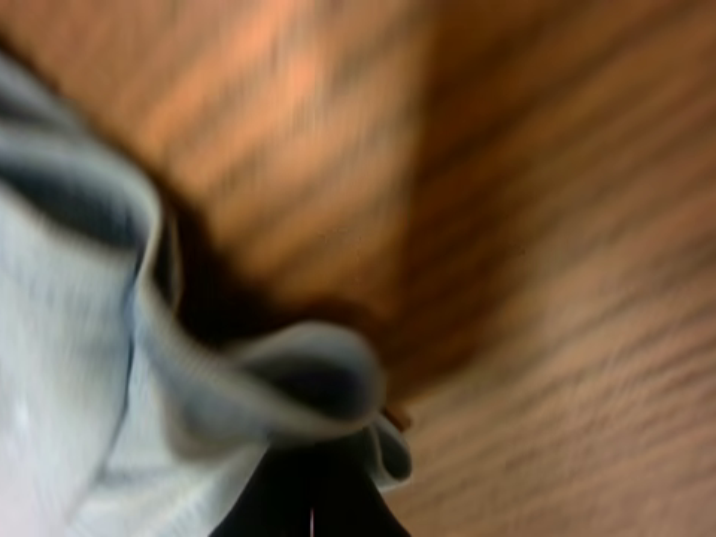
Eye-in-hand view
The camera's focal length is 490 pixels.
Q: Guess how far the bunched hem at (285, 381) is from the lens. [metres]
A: ~0.087 metres
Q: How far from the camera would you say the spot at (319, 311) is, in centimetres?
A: ~8.5 centimetres
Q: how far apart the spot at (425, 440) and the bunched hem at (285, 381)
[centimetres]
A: ~3.0 centimetres
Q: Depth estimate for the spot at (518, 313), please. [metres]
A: ~0.082 metres
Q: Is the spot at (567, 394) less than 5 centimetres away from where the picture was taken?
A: No
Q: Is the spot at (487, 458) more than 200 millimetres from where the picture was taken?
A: No
